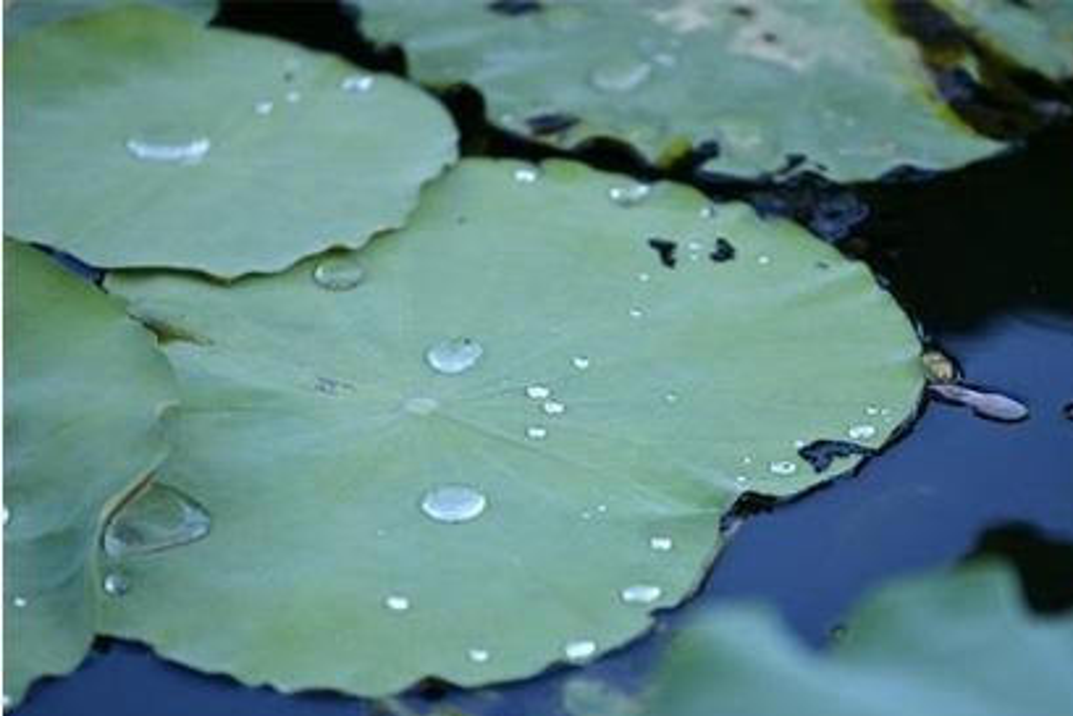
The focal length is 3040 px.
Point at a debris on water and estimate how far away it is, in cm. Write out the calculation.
Location: (982, 402)
Endpoints: (930, 386), (1027, 415)
Span in pixels = sqrt((1027 - 930)^2 + (415 - 386)^2) = 101 px
Physical span: about 3.1 cm
Distance = focal length * physical span / span in pixels = 3040 * 3.1 / 101 = 93.3 cm
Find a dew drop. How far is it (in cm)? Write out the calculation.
Location: (156, 523)
Endpoints: (103, 536), (203, 510)
Span in pixels = sqrt((203 - 103)^2 + (536 - 510)^2) = 103 px
Physical span: about 3.0 cm
Distance = focal length * physical span / span in pixels = 3040 * 3.0 / 103 = 88.5 cm
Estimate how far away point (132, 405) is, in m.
0.871
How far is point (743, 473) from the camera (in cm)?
90.0
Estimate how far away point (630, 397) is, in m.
0.924
